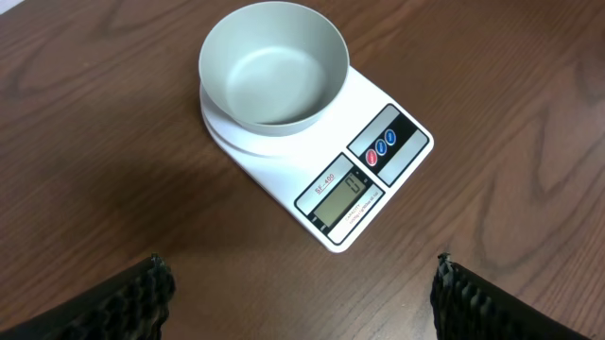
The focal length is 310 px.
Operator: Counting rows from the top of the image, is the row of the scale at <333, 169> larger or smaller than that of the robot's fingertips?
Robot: smaller
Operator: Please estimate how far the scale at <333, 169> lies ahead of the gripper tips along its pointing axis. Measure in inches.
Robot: 7.2in
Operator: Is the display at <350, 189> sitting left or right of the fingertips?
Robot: right
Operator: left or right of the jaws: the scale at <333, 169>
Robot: right
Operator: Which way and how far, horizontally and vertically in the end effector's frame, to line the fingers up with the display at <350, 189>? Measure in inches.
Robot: right: 1.6in and down: 2.6in
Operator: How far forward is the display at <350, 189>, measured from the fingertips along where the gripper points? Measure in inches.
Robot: 6.8in
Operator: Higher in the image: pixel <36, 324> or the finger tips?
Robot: the finger tips
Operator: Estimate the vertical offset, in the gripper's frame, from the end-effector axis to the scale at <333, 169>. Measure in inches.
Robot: down: 2.0in
